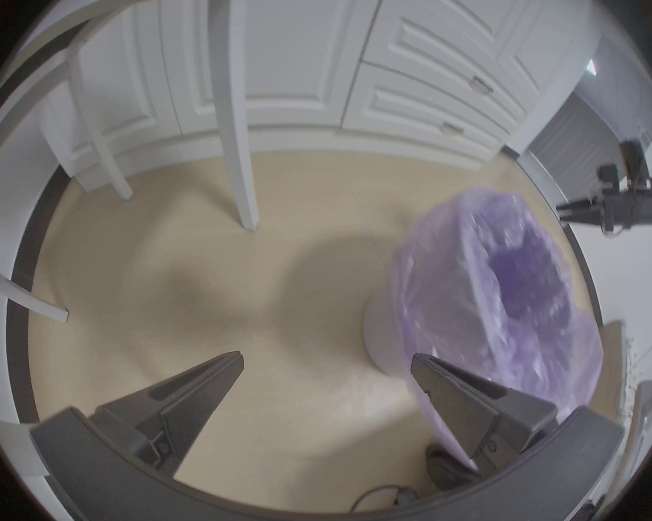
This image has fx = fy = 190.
viewer distance to the point at (177,337) (inches)	9.2
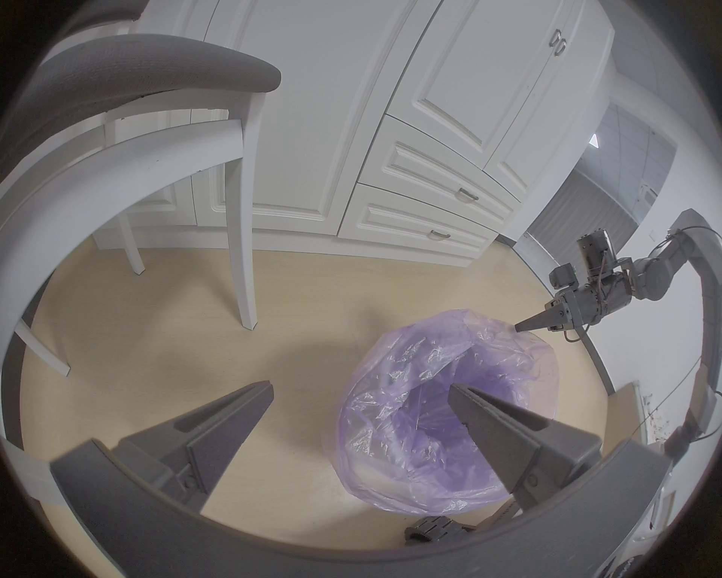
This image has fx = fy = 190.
viewer distance to the point at (251,310) (inches)	13.7
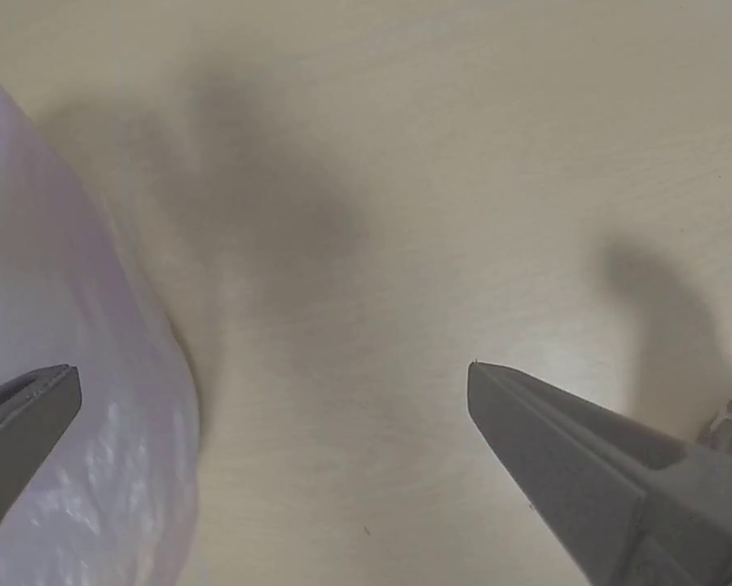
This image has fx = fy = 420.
viewer distance to the point at (433,91) (inches)	9.9
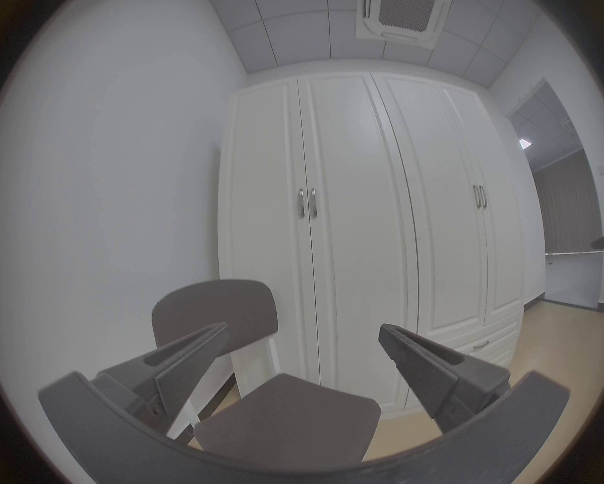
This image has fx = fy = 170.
viewer distance to the point at (286,184) (inches)	25.0
